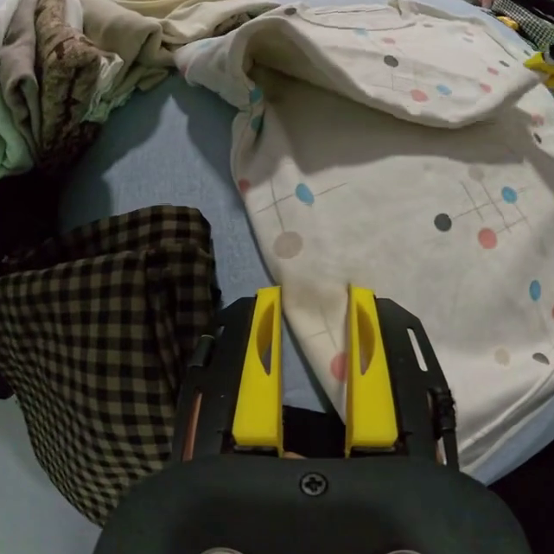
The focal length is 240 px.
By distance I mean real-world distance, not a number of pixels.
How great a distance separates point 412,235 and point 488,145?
0.541ft

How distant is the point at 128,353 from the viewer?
0.439ft

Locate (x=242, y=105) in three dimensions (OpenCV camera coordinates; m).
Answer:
(-0.040, -0.175, 0.217)

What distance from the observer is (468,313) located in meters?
0.16

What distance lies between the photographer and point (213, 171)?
0.23 m

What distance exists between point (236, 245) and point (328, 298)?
0.302 ft

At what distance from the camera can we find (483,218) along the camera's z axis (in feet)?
0.56

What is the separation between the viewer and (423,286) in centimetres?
17.1

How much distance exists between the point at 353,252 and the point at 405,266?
4.4cm

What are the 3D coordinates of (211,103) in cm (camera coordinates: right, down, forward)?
(-8.7, -21.3, 25.8)

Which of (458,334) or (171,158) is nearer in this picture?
(458,334)

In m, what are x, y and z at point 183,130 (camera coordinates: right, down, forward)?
(-0.115, -0.174, 0.256)

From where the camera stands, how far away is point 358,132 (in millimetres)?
209

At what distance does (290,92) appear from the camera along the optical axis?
8.98 inches

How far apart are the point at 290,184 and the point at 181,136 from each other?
0.16 metres

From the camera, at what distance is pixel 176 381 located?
5.62 inches

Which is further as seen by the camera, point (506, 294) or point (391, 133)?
point (391, 133)

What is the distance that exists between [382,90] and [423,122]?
57mm

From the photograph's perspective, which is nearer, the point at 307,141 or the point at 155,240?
the point at 155,240

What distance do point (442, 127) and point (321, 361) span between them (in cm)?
26.7

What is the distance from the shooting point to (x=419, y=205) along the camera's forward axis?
0.18 meters

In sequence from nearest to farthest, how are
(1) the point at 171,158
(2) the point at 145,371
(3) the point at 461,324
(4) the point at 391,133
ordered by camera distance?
(2) the point at 145,371
(3) the point at 461,324
(4) the point at 391,133
(1) the point at 171,158

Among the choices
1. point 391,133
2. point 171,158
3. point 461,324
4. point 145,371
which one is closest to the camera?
point 145,371
